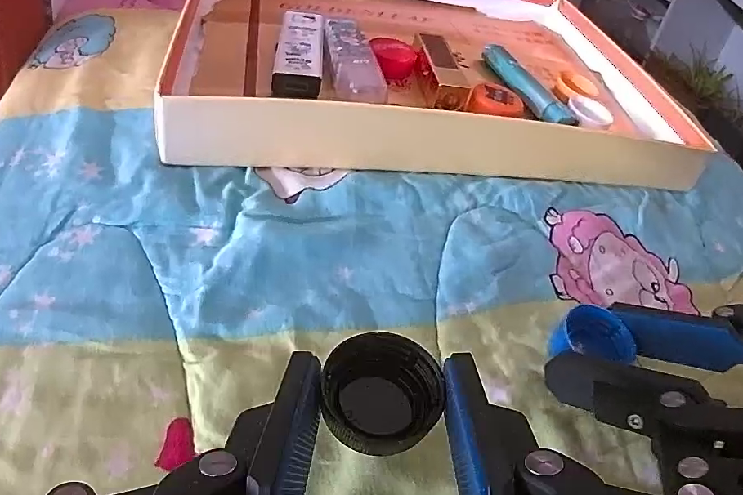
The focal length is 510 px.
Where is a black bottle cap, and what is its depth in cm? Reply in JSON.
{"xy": [383, 385], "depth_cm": 11.9}
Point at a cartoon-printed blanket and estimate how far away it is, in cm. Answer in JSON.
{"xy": [101, 305], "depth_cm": 14.2}
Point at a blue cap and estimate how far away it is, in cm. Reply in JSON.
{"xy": [588, 331], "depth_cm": 16.8}
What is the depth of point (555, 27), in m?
0.403
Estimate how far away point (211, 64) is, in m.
0.249
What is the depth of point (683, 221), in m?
0.247
